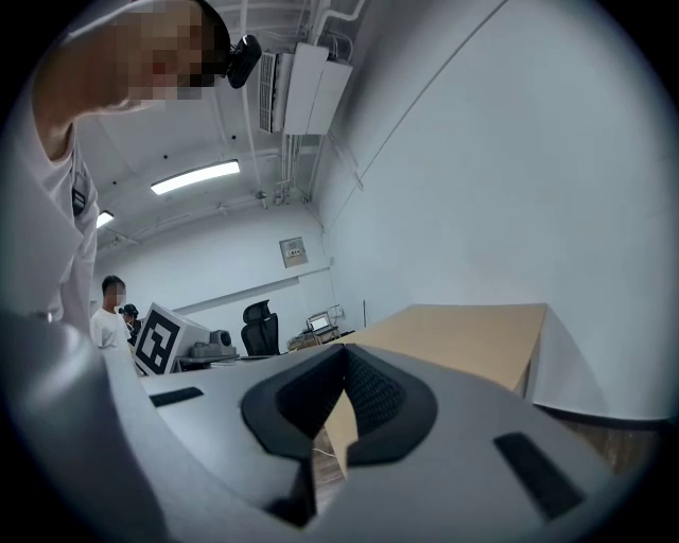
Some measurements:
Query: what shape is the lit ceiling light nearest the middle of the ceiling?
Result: a long thin rectangle
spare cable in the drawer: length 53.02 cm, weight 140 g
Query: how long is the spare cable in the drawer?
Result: 53.02 cm
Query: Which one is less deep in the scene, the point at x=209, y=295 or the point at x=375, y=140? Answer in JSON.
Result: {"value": "point at x=375, y=140"}
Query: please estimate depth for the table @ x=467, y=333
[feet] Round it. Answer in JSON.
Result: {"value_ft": 2}
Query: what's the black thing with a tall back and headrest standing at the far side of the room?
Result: an office chair
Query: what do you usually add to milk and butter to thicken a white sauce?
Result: flour
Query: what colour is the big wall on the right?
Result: the wall on the right is white.
